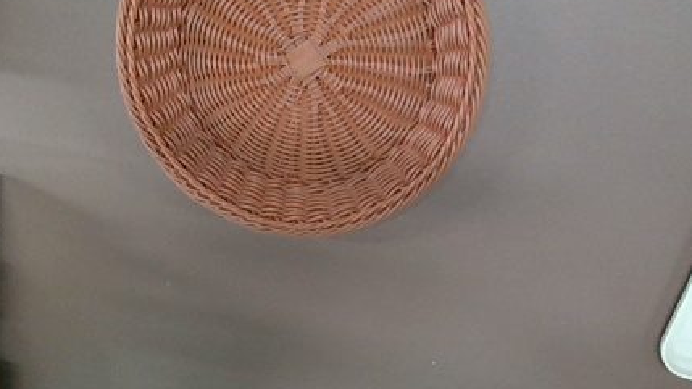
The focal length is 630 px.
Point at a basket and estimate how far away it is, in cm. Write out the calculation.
Pixel: (302, 29)
Edges: (118, 45), (486, 45)
Apparent size = 486 - 118 = 368 px
Actual size: about 28.8 cm
Distance = focal length * actual size / apparent size = 630 * 28.8 / 368 = 49.3 cm
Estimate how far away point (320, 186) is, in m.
0.56
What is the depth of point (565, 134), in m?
0.55
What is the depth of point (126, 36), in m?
0.49
